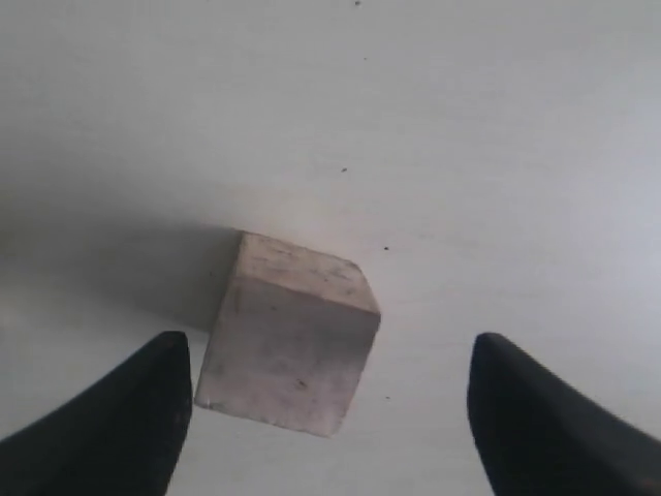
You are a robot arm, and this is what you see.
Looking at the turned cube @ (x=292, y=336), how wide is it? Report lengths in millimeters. Probably around 38 mm.
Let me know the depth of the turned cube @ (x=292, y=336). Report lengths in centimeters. Its depth is about 12.4 cm.
